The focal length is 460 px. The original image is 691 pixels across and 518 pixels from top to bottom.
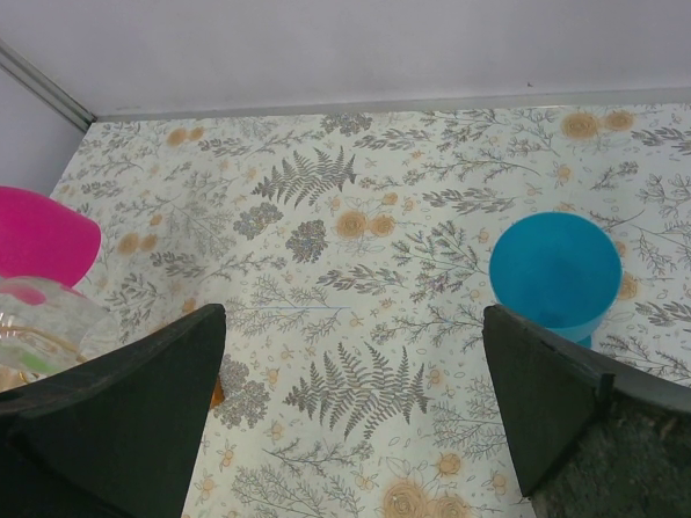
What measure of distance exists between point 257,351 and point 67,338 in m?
0.223

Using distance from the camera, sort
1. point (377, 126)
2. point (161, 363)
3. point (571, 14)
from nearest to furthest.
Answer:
point (161, 363)
point (571, 14)
point (377, 126)

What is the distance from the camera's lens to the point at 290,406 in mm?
494

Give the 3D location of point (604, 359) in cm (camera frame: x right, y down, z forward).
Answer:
(5.5, 2.2, 9.5)

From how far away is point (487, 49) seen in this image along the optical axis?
0.534 m

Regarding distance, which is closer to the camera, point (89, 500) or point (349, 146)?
point (89, 500)

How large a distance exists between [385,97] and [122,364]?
616 mm

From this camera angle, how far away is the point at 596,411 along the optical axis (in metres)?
0.079

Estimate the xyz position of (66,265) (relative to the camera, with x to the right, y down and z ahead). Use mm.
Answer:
(-250, 6, 409)

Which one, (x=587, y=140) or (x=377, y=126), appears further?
(x=377, y=126)

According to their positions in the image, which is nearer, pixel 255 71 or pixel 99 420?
pixel 99 420

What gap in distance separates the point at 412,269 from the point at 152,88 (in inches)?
22.58

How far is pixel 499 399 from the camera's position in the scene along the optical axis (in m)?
0.133

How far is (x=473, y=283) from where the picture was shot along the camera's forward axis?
48.3cm

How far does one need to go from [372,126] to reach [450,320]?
0.989 feet

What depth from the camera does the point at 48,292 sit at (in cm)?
33.5

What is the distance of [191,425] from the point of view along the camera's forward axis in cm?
12.1

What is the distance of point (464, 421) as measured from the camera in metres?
0.428

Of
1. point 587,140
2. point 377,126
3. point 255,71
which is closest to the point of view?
point 587,140

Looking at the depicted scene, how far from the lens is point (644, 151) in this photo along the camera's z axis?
48.1 cm

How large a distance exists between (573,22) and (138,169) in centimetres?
67.0

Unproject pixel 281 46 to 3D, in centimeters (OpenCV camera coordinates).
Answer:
(-8.8, -28.9, 61.6)

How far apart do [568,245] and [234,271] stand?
1.374 ft
